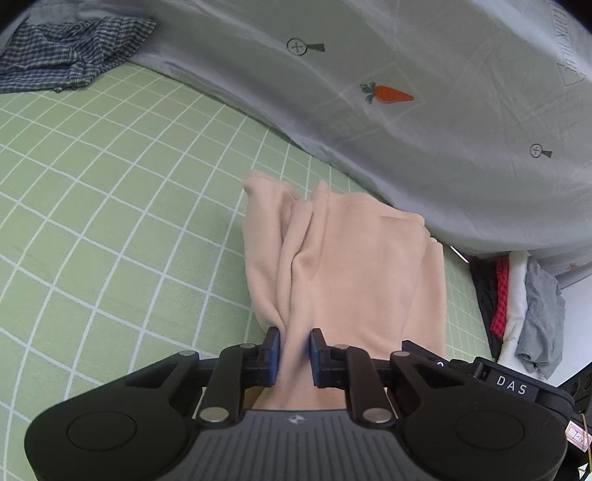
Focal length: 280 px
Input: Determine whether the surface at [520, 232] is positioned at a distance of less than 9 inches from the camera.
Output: No
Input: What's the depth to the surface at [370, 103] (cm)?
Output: Around 33.4 centimetres
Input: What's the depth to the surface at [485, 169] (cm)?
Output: Around 35.9 centimetres
